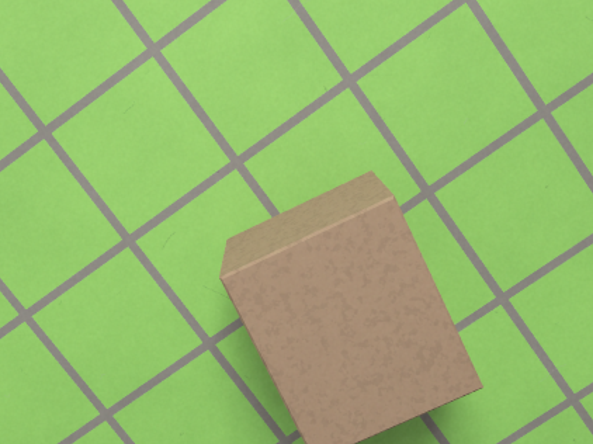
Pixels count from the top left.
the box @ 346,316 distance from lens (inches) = 9.2
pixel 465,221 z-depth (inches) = 11.1
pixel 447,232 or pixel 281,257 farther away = pixel 447,232
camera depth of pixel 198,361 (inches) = 11.4
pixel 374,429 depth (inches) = 9.6
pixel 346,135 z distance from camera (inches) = 10.7
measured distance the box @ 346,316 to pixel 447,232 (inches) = 2.6
